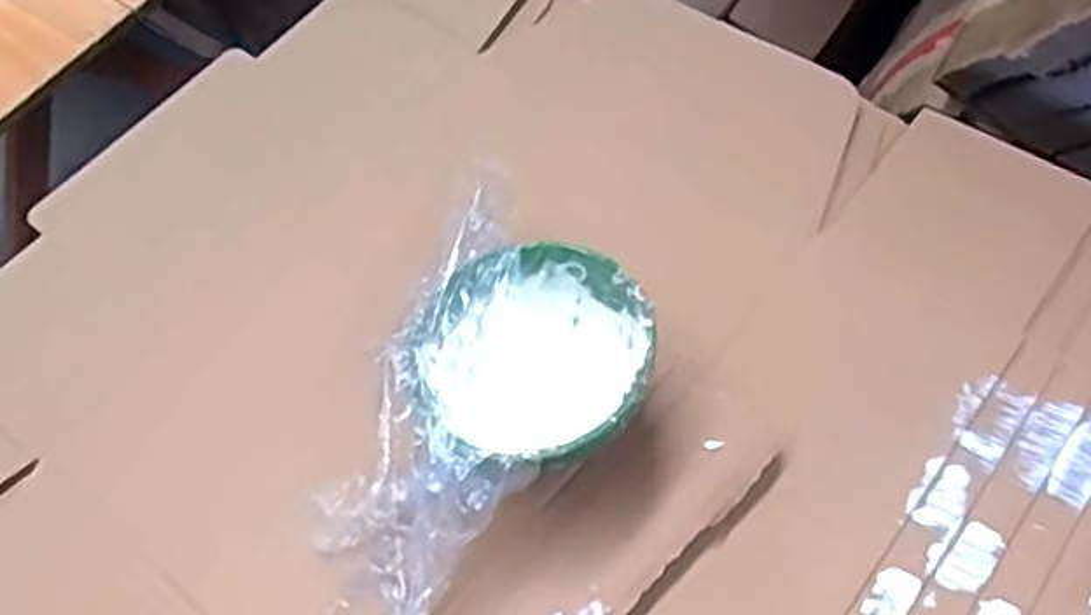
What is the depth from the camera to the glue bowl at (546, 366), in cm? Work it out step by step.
Edges: (409, 353), (655, 353)
Physical size across the line of sight ≈ 13.3 cm
Apparent size = 655 − 409 = 246 px
Focal length ≈ 1000 px
Depth = focal length × physical size / apparent size = 1000 × 13.3 / 246 = 54.1 cm
